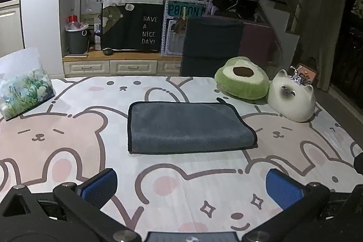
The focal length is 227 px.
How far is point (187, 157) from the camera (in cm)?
47.7
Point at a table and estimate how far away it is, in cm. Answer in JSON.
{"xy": [162, 176], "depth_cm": 42.8}
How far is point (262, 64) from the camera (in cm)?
227.4
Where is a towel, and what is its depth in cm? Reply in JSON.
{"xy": [188, 127], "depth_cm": 54.1}
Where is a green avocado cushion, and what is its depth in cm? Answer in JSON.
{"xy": [242, 79], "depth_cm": 66.4}
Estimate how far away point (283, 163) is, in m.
0.499
